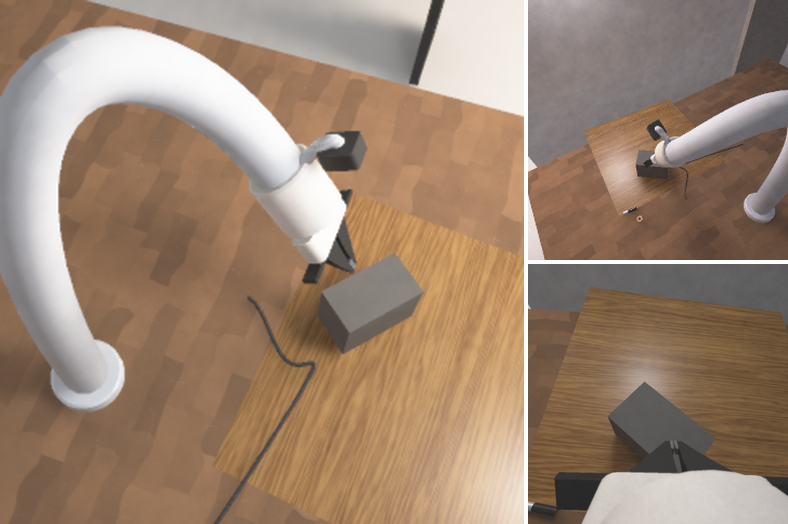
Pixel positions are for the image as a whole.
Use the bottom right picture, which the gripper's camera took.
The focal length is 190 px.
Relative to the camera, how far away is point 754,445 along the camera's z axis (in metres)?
0.300

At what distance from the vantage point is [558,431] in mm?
282

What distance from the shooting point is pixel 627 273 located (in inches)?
22.60

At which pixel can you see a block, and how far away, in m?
[656, 424], 0.220 m

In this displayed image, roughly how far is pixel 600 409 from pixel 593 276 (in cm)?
47.6

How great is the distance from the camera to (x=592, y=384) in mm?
323

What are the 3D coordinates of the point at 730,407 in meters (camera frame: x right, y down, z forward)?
(0.123, 0.022, 0.327)

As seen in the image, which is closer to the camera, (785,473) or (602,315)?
(785,473)

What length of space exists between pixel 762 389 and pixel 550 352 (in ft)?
1.266

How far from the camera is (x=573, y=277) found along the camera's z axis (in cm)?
58.3

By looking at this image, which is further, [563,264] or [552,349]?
[563,264]

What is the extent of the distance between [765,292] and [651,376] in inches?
21.60

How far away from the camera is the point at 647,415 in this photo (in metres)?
0.223

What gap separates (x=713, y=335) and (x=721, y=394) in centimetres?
13.6

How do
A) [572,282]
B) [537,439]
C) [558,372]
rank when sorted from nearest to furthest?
[537,439], [558,372], [572,282]

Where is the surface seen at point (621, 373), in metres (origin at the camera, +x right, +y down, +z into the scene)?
(-0.064, -0.036, 0.337)

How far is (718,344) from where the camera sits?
38.8 centimetres

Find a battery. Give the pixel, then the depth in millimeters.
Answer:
[538, 508], 228 millimeters

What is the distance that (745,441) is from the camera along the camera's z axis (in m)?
0.301
